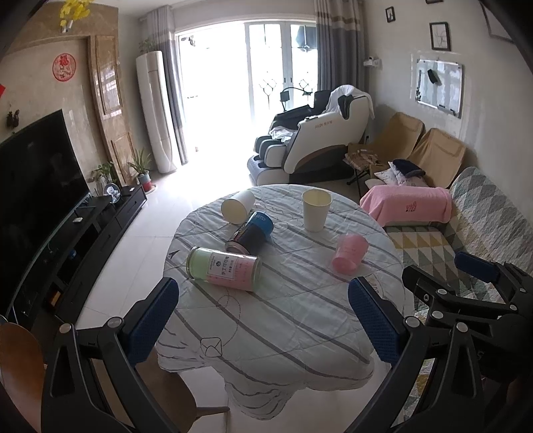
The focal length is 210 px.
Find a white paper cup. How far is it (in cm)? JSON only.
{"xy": [315, 210], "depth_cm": 45.2}
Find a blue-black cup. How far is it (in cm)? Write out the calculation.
Pixel: (250, 233)
Edges: (240, 227), (262, 246)
Size in pixels = sqrt((262 - 240)^2 + (246 - 227)^2) = 29 px
Real size ≈ 6.2 cm
Distance = focal length * real size / size in pixels = 210 * 6.2 / 29 = 44.9 cm
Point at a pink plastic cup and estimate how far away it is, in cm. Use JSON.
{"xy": [349, 253], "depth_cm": 36.7}
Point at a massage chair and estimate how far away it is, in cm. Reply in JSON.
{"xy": [316, 140], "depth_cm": 177.0}
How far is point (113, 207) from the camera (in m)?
1.545
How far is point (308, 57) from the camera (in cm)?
213.5
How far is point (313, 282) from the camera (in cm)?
38.0
